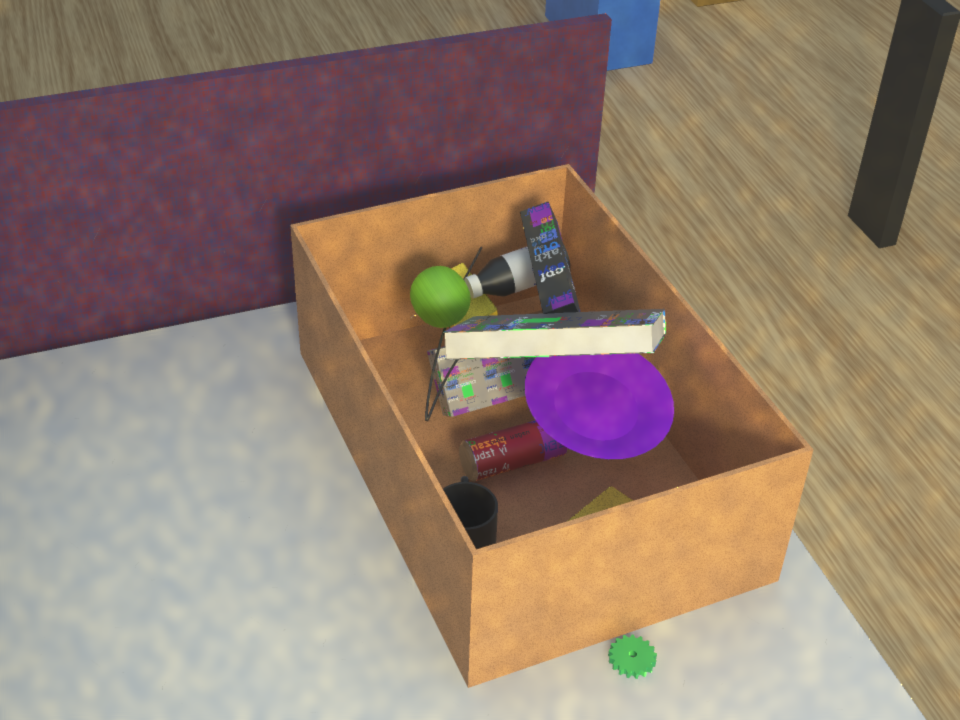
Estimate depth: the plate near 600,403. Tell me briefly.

Approximately 1.64 m.

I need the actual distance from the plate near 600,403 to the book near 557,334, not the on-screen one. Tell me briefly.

I'd say 0.15 m.

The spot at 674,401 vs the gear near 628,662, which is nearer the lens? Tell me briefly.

The gear near 628,662 is closest.

